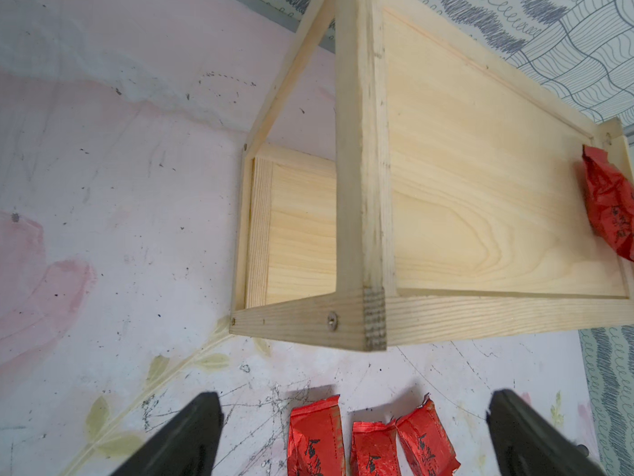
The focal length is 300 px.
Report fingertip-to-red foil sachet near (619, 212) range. 25.7 centimetres
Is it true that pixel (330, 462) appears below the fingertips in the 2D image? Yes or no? yes
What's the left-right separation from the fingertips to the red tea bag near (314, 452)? 3.8 centimetres left
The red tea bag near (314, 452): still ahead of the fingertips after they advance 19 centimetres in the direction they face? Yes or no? no
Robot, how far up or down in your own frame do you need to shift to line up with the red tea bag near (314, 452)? 20.5 centimetres down
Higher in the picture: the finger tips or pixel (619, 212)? pixel (619, 212)
